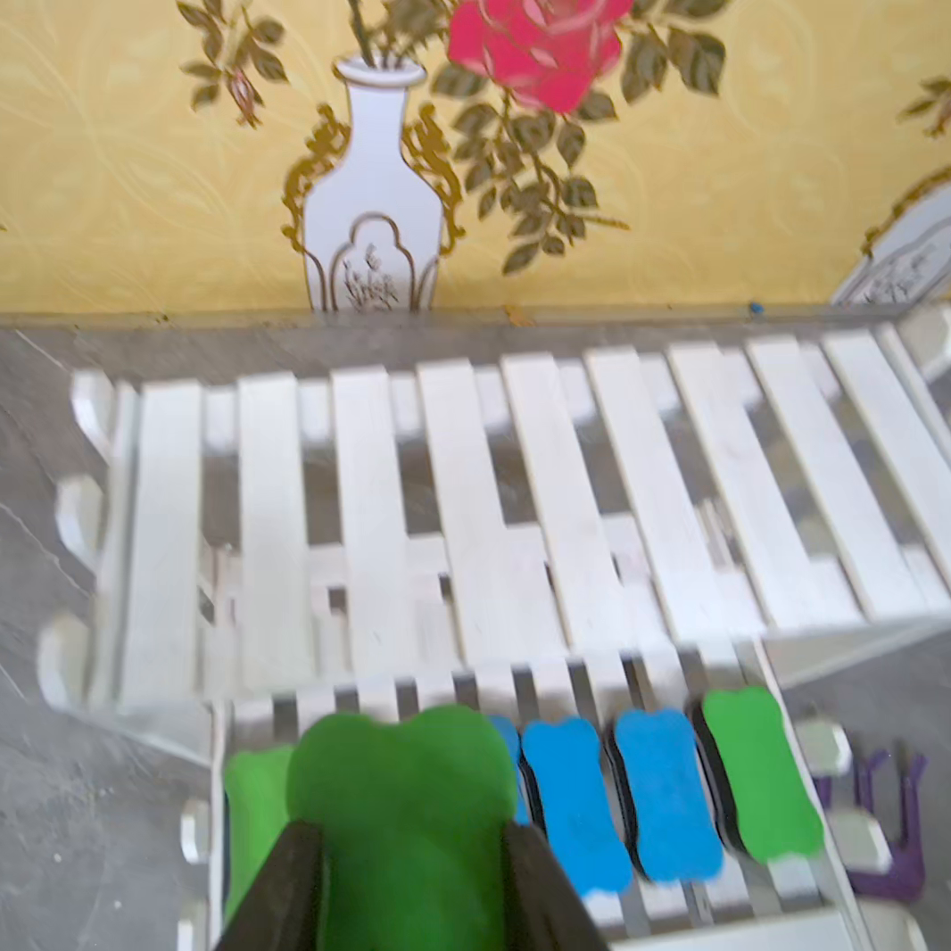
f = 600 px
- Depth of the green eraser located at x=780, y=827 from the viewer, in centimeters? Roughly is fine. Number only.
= 27
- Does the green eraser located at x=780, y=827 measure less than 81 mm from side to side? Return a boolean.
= true
